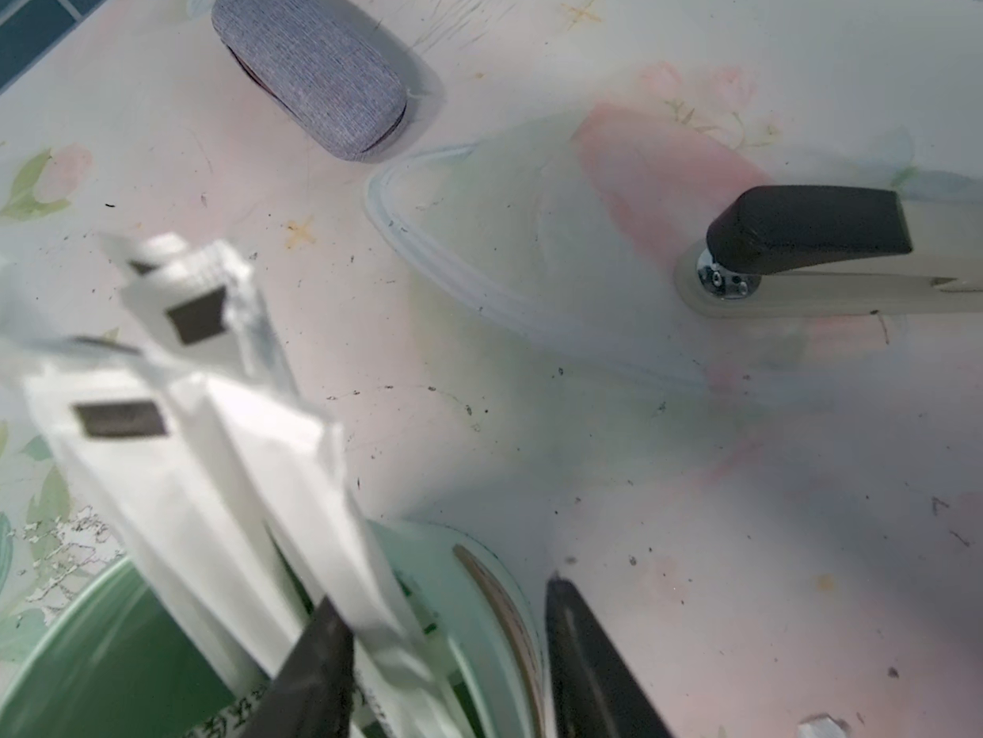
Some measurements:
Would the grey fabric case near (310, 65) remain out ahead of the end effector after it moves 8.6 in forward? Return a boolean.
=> true
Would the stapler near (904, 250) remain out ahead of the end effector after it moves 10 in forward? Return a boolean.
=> false
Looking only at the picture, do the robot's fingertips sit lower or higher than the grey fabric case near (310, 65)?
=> lower
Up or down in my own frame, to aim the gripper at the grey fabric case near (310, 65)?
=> up
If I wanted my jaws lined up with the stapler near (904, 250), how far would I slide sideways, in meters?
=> right 0.178 m
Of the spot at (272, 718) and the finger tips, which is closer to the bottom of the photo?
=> the spot at (272, 718)
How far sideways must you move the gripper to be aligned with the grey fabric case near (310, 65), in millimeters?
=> left 77 mm
